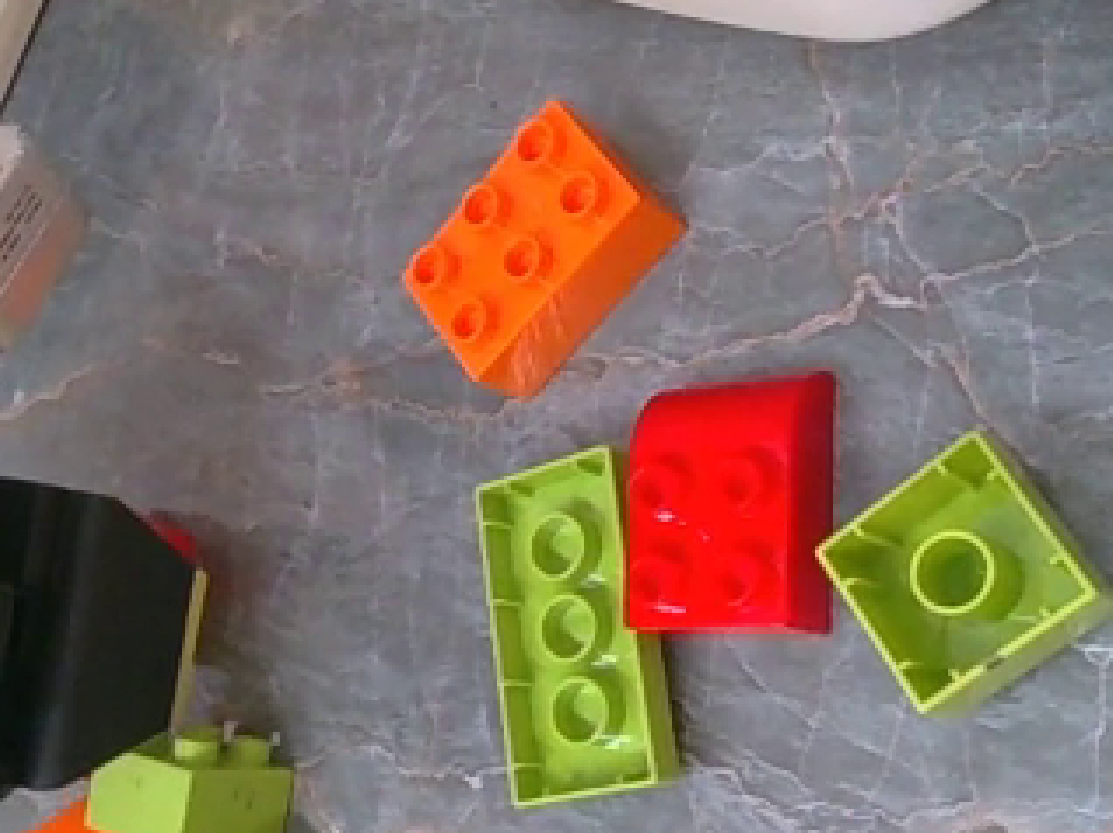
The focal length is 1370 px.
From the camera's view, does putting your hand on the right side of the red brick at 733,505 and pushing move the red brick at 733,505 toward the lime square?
No
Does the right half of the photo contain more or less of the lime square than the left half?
More
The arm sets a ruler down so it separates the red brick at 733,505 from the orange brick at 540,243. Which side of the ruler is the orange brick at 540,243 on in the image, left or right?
Left
